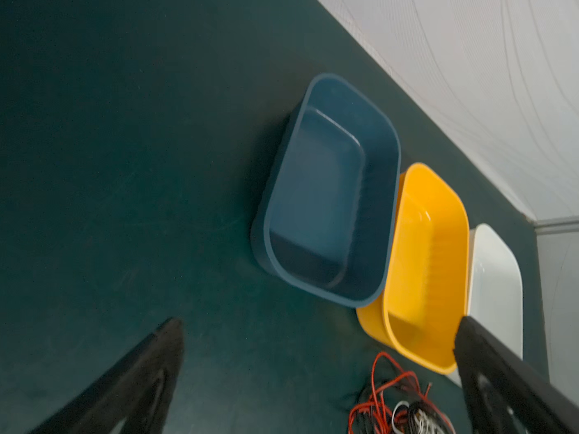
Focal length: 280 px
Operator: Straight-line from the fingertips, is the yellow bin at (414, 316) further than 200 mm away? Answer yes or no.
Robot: Yes
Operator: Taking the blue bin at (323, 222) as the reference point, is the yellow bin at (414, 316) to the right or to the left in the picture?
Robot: Right
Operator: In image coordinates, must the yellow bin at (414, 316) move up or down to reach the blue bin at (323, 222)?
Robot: Up
